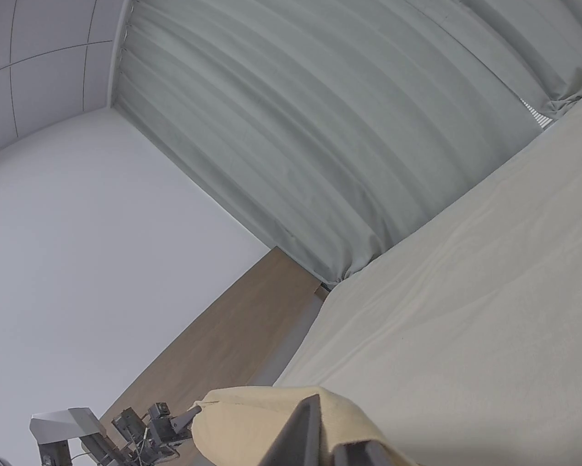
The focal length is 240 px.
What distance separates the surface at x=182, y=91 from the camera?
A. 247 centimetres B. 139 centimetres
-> B
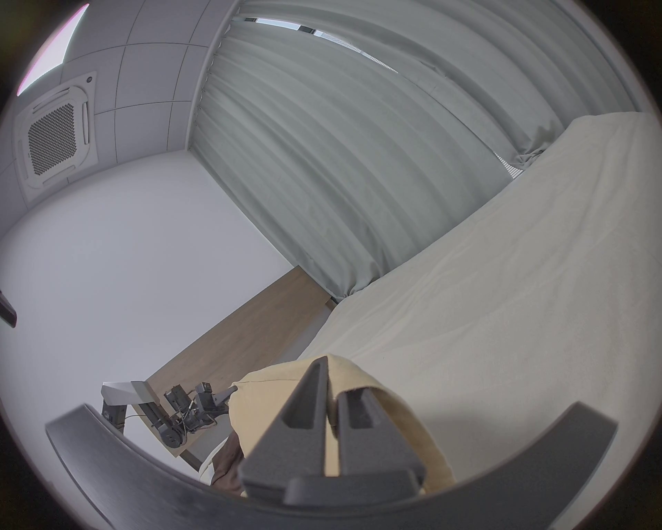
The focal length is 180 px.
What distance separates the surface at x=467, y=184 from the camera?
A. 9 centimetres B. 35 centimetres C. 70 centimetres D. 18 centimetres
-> C
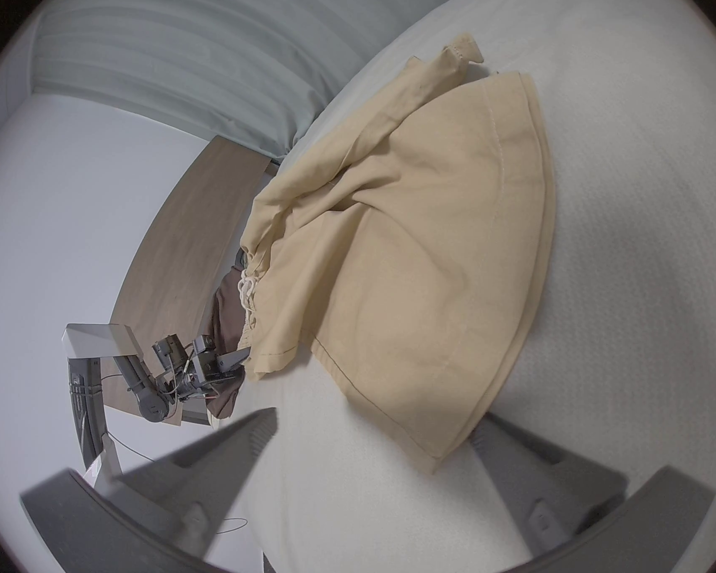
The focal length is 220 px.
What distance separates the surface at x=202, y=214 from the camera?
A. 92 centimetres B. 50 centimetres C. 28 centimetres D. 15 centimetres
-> A
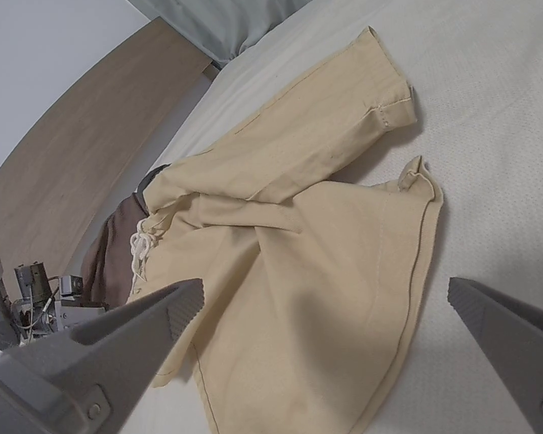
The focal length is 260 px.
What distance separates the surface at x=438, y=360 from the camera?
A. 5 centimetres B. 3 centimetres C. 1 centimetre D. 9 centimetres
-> D
